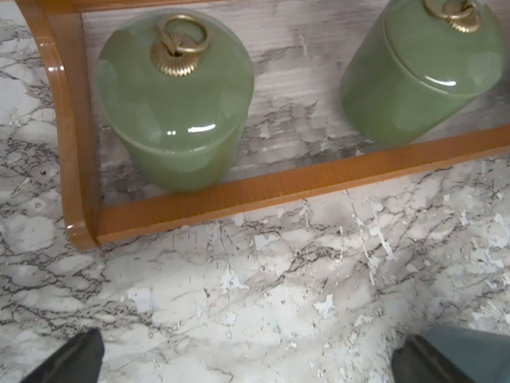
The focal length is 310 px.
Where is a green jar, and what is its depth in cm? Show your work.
Pixel: (174, 67)
Edge pixels: (118, 136), (247, 54)
Size in the image = √((247 - 118)² + (136 - 54)²) = 153 px
True size ≈ 7.1 cm
Depth = focal length · true size / size in the image = 310 · 7.1 / 153 = 14.4 cm
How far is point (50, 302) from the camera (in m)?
0.20
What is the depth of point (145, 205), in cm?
19.8
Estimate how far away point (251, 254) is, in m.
0.22
